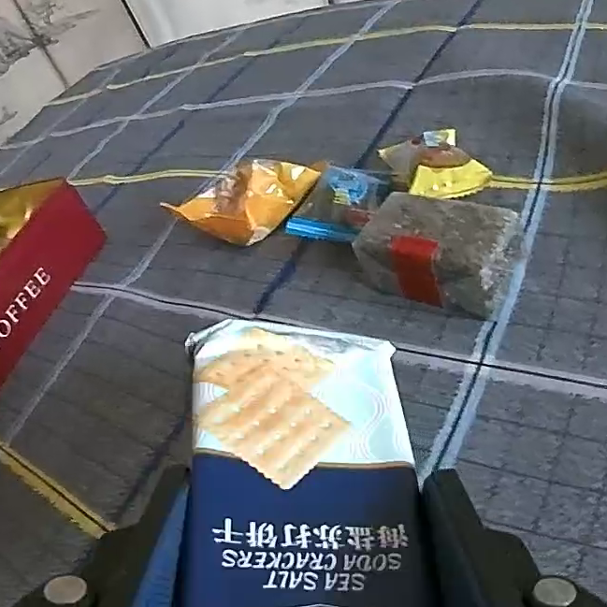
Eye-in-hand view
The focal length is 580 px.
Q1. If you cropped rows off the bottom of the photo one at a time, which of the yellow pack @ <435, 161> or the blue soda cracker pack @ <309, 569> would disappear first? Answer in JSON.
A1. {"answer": "the blue soda cracker pack"}

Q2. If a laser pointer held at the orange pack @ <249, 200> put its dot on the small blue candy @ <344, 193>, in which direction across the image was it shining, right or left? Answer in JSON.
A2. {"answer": "right"}

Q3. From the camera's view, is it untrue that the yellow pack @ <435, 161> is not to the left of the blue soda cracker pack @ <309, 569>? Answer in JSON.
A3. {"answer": "no"}

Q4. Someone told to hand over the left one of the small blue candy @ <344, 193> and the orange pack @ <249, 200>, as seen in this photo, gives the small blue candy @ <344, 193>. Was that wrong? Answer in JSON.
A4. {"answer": "yes"}

